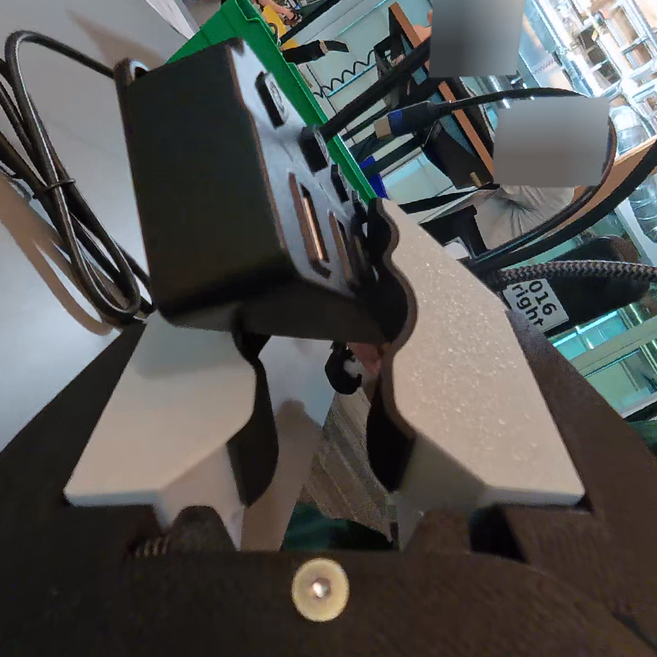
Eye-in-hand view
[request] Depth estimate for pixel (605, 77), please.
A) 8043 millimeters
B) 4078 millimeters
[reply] B
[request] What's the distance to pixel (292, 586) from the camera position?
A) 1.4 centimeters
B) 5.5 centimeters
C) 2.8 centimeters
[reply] B
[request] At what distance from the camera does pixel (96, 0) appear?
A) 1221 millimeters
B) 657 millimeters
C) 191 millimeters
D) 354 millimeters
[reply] D
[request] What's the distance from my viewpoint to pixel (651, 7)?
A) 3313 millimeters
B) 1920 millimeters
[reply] A
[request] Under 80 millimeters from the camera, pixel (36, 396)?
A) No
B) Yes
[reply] A
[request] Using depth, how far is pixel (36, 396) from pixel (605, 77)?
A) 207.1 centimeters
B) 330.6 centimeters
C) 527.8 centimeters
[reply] C
